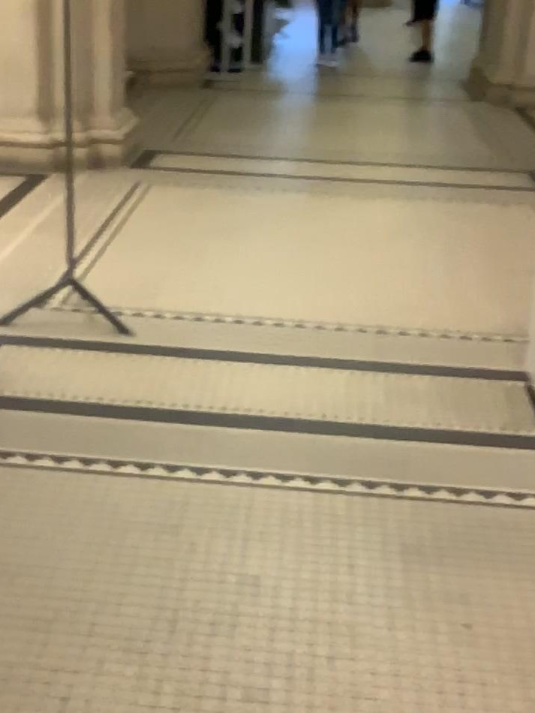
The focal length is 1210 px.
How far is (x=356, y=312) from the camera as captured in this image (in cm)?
473

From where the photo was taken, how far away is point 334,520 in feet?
10.3

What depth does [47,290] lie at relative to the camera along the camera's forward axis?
4784mm

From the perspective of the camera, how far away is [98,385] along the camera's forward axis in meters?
3.92

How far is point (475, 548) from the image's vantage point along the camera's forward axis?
3025 mm

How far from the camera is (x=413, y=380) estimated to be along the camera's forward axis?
410cm

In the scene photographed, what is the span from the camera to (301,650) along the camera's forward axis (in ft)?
8.38

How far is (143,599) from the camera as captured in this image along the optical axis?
107 inches

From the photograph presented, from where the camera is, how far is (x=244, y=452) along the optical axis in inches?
137
